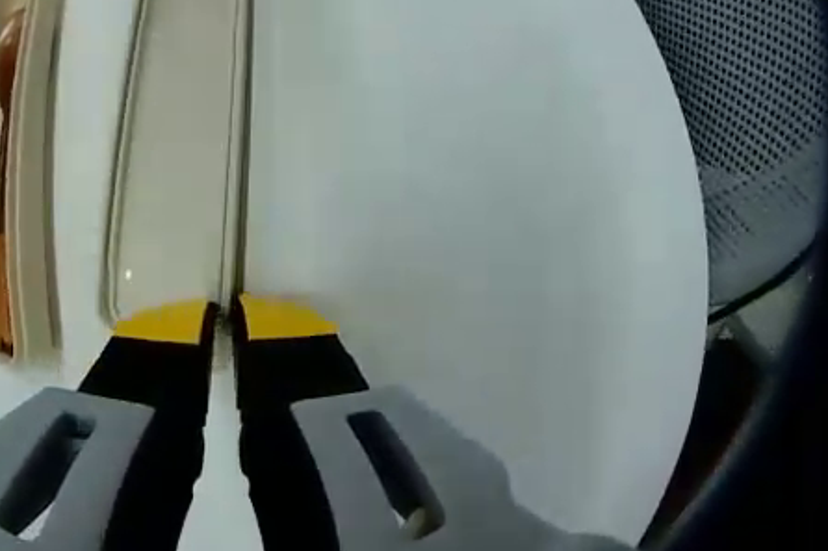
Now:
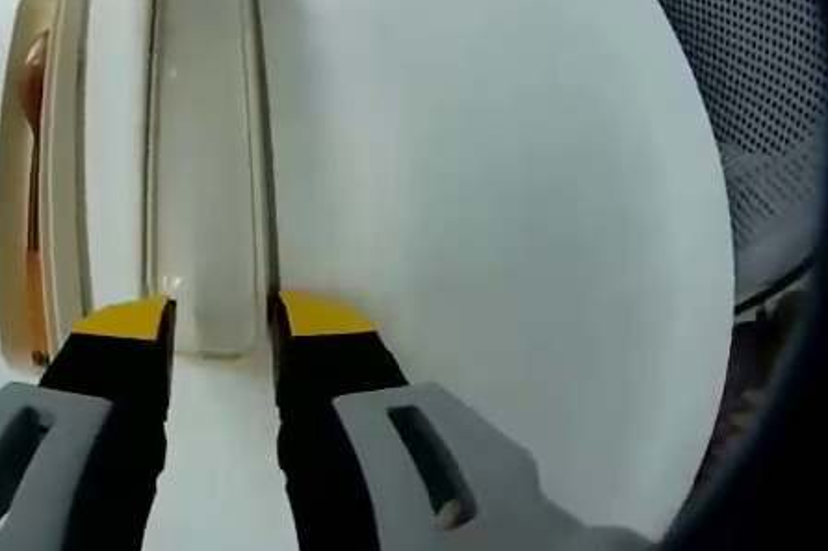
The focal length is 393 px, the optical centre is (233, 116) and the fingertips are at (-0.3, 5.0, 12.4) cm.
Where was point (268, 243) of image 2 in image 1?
[236, 240]
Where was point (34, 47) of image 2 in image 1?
[8, 25]
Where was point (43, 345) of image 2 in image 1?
[7, 332]
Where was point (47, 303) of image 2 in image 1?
[11, 289]
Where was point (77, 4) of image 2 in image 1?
out of view
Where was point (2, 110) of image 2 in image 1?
out of view
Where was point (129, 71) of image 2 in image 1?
[104, 55]
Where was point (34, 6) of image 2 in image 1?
out of view
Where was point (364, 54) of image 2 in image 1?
[345, 47]
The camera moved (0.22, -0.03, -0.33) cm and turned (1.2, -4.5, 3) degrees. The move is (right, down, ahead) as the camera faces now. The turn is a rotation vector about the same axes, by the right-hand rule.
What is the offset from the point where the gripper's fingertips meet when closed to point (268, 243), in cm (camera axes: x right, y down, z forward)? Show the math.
Same point in image 1: (236, 240)
Lens distortion: small
Without the rotation = (236, 240) rotated by (-1.2, 4.5, -3) degrees = (274, 249)
Disparity in x = 274 - 268 = 6 px, too small to triangulate
Depth by eye ≈ 12.9 cm
Right of the camera ≈ 1.2 cm
Down from the camera ≈ 4.4 cm
Offset = (right, down, depth) - fingertips = (1.2, 4.4, 12.9) - (-0.3, 5.0, 12.4) = (1.5, -0.6, 0.5) cm
Is that point where the fingertips would close? yes
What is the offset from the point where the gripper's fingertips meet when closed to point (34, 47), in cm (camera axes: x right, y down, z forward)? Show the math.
Same point in image 1: (8, 25)
Lens distortion: too large to triangulate
Depth by eye ≈ 21.8 cm
Right of the camera ≈ -12.3 cm
Down from the camera ≈ -4.3 cm
Offset = (right, down, depth) - fingertips = (-12.3, -4.3, 21.8) - (-0.3, 5.0, 12.4) = (-12.0, -9.3, 9.4) cm
Is that point where the fingertips would close? no
